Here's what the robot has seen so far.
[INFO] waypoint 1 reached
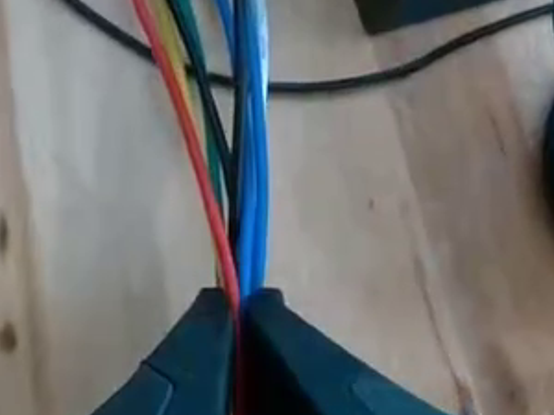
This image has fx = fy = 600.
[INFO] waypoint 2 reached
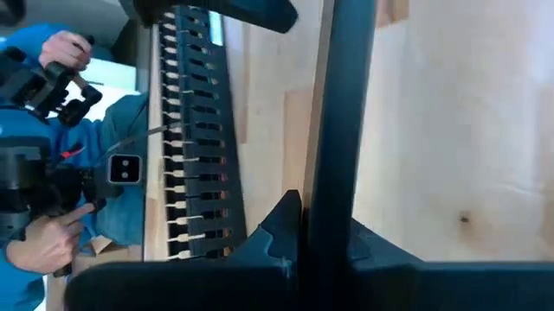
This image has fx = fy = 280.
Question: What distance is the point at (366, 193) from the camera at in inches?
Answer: 5.8 inches

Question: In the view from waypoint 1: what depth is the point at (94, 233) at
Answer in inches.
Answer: 4.7 inches

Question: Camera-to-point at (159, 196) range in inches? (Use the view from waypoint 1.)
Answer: 4.9 inches

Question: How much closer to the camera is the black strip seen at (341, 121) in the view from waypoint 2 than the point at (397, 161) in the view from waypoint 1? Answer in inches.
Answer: 3.0 inches

